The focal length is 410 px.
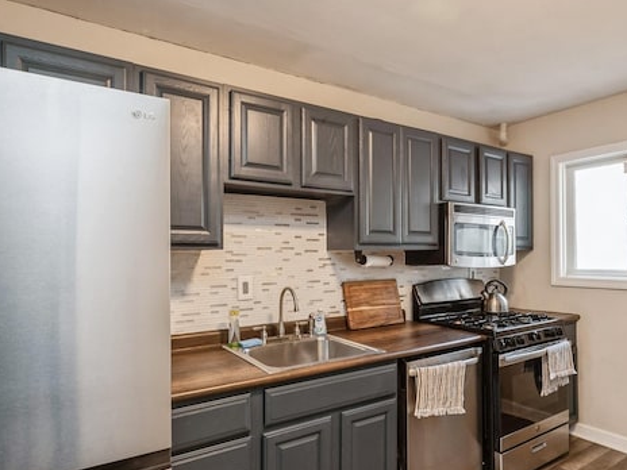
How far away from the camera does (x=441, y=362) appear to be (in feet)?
6.88

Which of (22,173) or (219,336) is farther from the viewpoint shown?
(219,336)

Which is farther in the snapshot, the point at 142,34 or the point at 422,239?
the point at 422,239

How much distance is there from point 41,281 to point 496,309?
9.23 ft

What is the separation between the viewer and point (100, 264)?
1094 mm

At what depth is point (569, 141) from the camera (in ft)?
10.0

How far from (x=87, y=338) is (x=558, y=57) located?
102 inches

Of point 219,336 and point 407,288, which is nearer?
point 219,336

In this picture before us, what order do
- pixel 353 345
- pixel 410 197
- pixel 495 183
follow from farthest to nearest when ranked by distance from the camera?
pixel 495 183, pixel 410 197, pixel 353 345

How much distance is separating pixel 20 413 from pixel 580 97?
3.45 meters

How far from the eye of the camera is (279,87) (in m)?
2.42

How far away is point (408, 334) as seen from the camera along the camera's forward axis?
241 centimetres

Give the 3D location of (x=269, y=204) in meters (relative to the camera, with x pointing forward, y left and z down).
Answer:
(2.34, 0.25, -0.17)

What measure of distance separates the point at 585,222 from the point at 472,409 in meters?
1.75

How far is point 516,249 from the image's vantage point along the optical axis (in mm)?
3155

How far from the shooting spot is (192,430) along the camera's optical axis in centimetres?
142

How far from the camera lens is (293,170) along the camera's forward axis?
2047 millimetres

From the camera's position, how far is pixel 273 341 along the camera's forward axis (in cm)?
221

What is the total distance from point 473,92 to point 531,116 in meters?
0.82

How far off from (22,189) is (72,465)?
2.36 ft

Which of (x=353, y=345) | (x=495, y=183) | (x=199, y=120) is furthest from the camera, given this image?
(x=495, y=183)

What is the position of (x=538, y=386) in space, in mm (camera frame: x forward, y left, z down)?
(2505, -1392, 944)

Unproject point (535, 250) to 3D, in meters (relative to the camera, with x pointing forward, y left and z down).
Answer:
(3.25, -1.76, 0.13)
